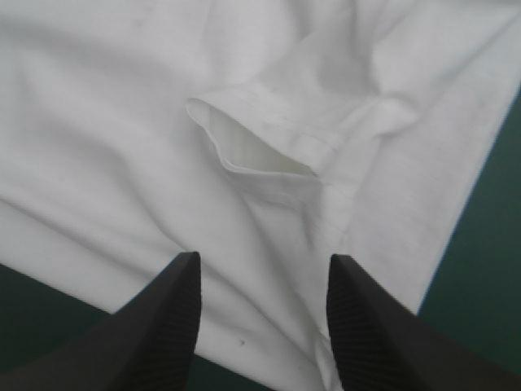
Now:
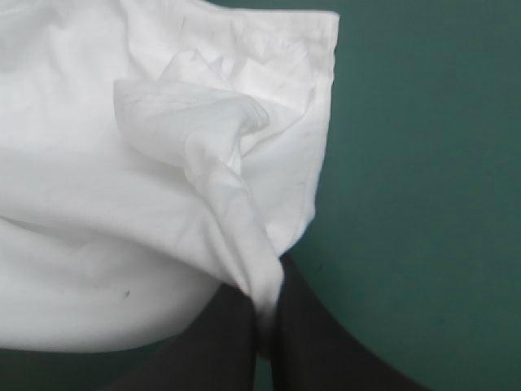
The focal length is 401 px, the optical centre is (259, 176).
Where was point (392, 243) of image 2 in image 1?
out of view
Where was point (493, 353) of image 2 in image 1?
out of view
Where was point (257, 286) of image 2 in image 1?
moved
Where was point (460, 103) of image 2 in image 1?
out of view
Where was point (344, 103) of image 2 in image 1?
out of view
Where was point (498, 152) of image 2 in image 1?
out of view
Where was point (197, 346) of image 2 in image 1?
on the gripper
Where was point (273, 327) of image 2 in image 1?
on the gripper
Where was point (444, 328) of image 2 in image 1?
out of view
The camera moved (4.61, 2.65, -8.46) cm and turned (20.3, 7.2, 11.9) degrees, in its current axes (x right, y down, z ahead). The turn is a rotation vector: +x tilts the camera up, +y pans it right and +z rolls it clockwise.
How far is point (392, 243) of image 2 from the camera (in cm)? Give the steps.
Match in image 1: out of view, so can't triangulate
Depth by eye ≈ 28.2 cm
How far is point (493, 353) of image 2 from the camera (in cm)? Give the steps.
Match in image 1: out of view, so can't triangulate
Depth by eye ≈ 26.6 cm
